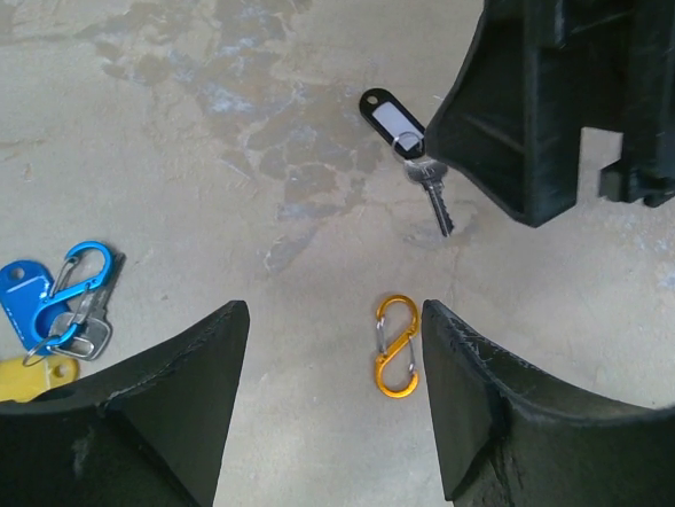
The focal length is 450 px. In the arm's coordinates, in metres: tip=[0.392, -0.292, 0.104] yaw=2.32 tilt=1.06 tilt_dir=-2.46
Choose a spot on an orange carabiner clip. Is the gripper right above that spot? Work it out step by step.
Orange carabiner clip: pixel (390, 351)
Where the gripper would land: (321, 321)
Error right in the picture ≈ 0.035 m
Error up in the picture ≈ -0.015 m
Picture right, in the arm's axes = (cos(yaw), sin(yaw)) = (cos(2.32), sin(2.32)) = (-0.681, 0.732)
Picture up, in the arm's axes = (-sin(yaw), cos(yaw)) = (-0.732, -0.681)
Move = error right × picture right + error up × picture up = 0.035 × (-0.681, 0.732) + (-0.015) × (-0.732, -0.681) = (-0.013, 0.036) m
Goal = tip + move = (0.392, -0.292) + (-0.013, 0.036) = (0.379, -0.256) m
Length of the move = √((-0.013)² + 0.036²) = 0.038 m
Lined up (within 0.02 m)? 0.038 ≥ 0.02, so no
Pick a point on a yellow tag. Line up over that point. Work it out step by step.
Yellow tag: pixel (10, 381)
Where the gripper would land: (321, 321)
Error right in the picture ≈ -0.143 m
Error up in the picture ≈ -0.029 m
Picture right, in the arm's axes = (cos(yaw), sin(yaw)) = (cos(2.32), sin(2.32)) = (-0.681, 0.732)
Picture up, in the arm's axes = (-sin(yaw), cos(yaw)) = (-0.732, -0.681)
Move = error right × picture right + error up × picture up = -0.143 × (-0.681, 0.732) + (-0.029) × (-0.732, -0.681) = (0.119, -0.085) m
Goal = tip + move = (0.392, -0.292) + (0.119, -0.085) = (0.511, -0.377) m
Length of the move = √(0.119² + (-0.085)²) = 0.146 m
Lined up before moving (within 0.02 m)? 0.146 ≥ 0.02, so no
